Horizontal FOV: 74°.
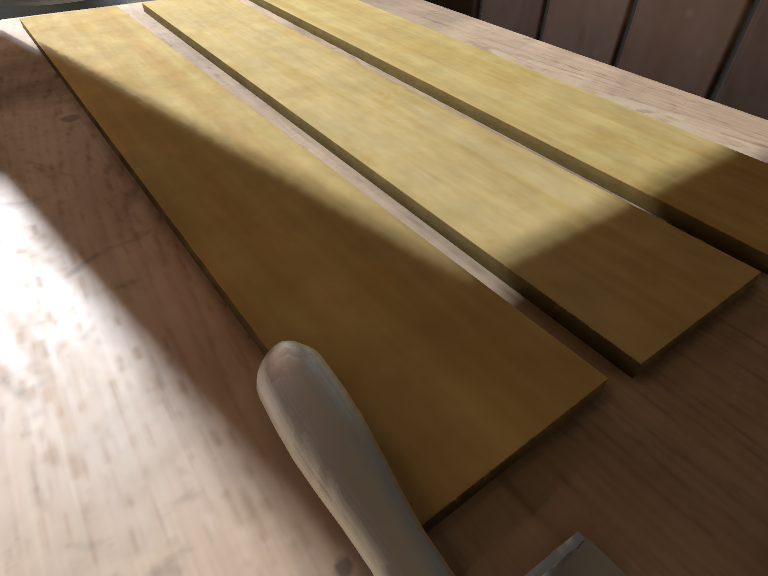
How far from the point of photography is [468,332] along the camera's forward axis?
191mm

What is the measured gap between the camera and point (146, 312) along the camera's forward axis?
20.8 cm

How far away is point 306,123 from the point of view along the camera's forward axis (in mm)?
326

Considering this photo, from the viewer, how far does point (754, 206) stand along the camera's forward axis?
26.0 centimetres

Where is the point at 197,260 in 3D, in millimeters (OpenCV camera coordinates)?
(-83, -12, 226)

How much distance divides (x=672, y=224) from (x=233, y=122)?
264mm

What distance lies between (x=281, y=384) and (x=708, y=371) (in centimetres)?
15.9

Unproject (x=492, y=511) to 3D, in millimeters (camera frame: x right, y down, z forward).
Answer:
(32, 66, 150)

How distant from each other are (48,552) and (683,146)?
0.360m

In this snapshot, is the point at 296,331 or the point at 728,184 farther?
the point at 728,184

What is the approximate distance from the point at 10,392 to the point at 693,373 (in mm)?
248

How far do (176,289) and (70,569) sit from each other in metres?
0.112

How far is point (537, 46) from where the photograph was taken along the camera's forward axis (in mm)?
478

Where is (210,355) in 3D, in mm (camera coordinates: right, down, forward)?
(-66, 26, 192)

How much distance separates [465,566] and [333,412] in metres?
0.057

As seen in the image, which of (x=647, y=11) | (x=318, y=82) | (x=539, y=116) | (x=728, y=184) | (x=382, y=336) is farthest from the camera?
(x=647, y=11)

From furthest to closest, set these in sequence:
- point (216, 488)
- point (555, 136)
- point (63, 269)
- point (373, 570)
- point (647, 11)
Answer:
point (647, 11), point (555, 136), point (63, 269), point (216, 488), point (373, 570)

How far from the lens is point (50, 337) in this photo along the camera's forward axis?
0.197 m

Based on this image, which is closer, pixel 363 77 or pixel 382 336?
pixel 382 336

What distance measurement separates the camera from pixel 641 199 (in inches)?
10.67

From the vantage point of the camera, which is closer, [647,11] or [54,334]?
[54,334]

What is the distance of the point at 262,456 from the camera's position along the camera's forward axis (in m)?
0.161

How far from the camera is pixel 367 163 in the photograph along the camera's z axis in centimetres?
28.6
